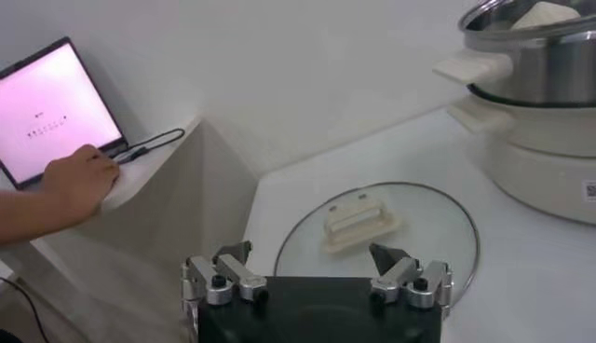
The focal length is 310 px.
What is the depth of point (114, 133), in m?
0.671
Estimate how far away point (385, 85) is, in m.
0.662
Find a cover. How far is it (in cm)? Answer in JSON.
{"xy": [377, 233], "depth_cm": 39.9}
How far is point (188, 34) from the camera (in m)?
0.624
